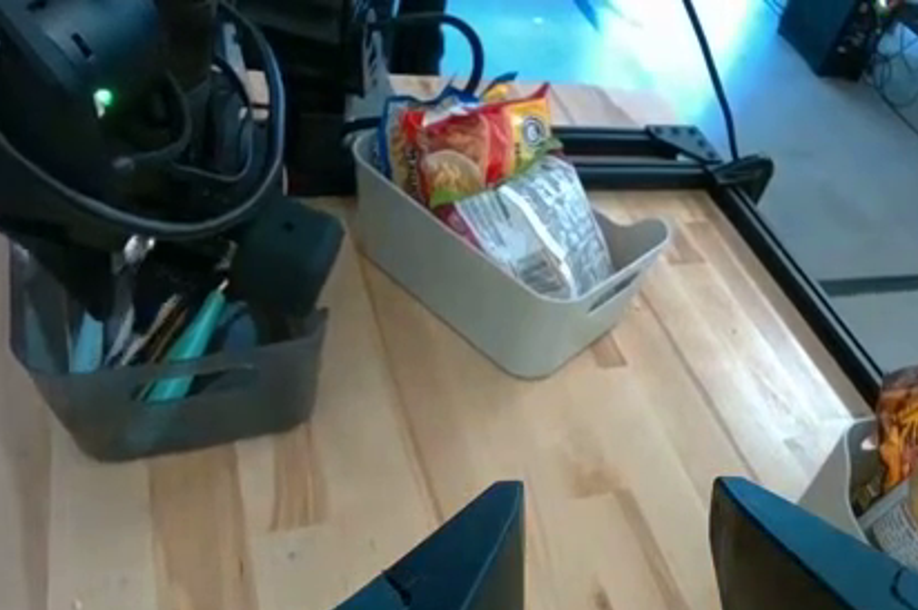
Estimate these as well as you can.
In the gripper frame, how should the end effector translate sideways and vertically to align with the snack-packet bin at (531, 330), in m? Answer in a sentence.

It's 0.031m left and 0.064m down.

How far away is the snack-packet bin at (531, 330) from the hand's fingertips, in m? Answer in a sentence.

I'd put it at 0.346m.

